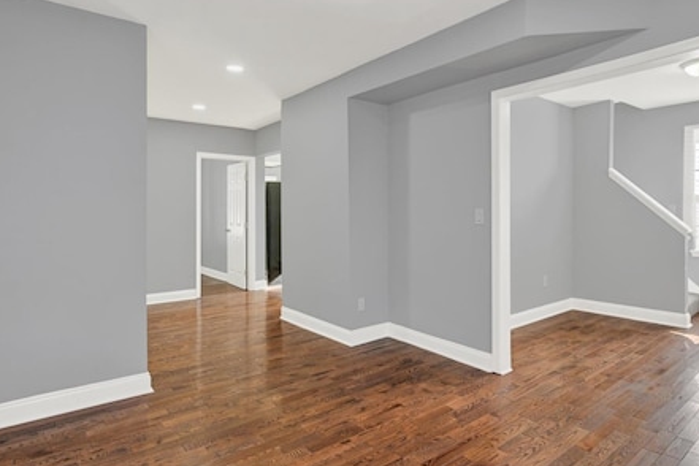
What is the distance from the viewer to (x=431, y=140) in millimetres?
3882

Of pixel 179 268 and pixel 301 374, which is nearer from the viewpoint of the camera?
pixel 301 374

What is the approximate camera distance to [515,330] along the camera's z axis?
459 cm

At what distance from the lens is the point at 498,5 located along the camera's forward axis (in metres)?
2.66

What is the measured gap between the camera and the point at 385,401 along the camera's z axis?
2.95 meters

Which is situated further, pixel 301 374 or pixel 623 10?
pixel 301 374

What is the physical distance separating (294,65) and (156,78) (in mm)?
1486

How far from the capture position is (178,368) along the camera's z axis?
3649 mm

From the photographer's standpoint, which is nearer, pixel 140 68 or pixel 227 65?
pixel 140 68

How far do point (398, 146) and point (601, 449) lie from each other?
294cm

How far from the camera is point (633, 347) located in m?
3.91

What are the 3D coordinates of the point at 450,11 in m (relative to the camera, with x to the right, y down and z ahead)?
(0.68, -1.47, 2.77)

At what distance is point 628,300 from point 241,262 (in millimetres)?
5566

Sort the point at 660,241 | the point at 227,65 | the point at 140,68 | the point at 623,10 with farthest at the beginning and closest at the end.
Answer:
the point at 660,241
the point at 227,65
the point at 140,68
the point at 623,10

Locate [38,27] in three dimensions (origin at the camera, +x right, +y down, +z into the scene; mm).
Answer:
(-1951, -1298, 2736)

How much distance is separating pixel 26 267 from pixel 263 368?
179cm

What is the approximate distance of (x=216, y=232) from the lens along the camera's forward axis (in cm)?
828

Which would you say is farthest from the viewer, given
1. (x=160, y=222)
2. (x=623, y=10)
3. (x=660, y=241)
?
(x=160, y=222)

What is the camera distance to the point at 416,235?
411 centimetres

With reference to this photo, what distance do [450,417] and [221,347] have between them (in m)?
2.35

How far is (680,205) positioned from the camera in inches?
232

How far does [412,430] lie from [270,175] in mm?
7053

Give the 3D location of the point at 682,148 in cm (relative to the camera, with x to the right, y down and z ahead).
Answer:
(467, -119, 579)
